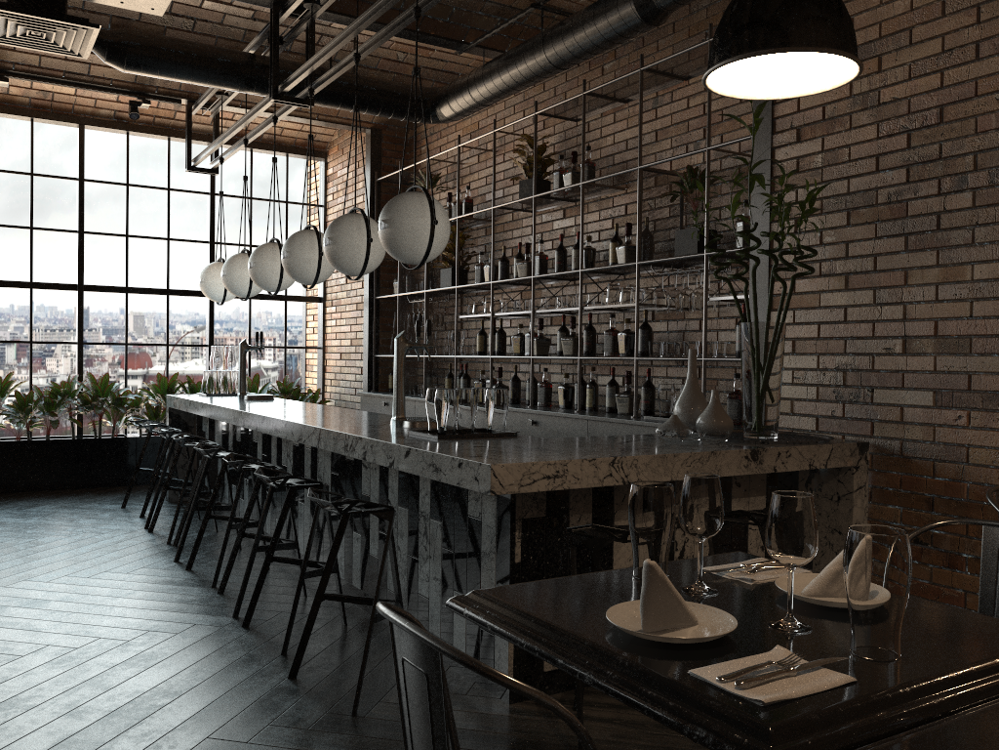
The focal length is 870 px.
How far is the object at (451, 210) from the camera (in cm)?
755.1
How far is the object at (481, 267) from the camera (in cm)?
708.1
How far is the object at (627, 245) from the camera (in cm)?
548.1
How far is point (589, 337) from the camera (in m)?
5.803
